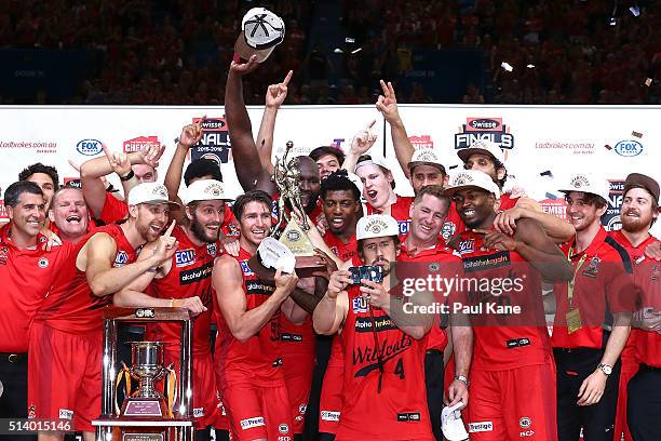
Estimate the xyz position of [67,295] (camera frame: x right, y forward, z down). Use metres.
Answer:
(-1.89, 8.37, 0.54)

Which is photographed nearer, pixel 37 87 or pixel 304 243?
pixel 304 243

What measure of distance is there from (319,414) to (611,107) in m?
3.88

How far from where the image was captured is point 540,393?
7730mm

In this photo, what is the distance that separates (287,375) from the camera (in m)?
8.21

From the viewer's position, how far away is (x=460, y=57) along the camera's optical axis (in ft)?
47.1

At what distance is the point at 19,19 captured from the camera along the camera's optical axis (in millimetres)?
15969

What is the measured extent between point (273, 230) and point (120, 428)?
5.29 ft

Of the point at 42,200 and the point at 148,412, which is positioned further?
the point at 42,200

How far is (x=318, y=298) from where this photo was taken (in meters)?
7.67

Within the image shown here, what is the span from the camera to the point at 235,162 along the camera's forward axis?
893cm

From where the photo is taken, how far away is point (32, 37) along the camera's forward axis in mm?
15289

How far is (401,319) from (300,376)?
1.29 metres

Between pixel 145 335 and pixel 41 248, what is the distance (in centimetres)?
101

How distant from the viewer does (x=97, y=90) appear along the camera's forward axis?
45.3ft

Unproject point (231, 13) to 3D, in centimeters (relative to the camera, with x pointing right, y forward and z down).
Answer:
(-140, 1658, -294)

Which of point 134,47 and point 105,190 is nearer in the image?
point 105,190

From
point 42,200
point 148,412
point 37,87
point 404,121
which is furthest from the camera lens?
point 37,87

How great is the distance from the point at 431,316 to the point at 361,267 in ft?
1.88

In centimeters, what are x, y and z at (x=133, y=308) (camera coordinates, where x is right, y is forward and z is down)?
(-121, 718, 54)

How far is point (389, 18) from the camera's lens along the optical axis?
1612 centimetres

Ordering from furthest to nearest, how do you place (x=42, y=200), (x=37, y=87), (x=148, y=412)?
(x=37, y=87) → (x=42, y=200) → (x=148, y=412)

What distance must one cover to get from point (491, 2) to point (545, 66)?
85.0 inches
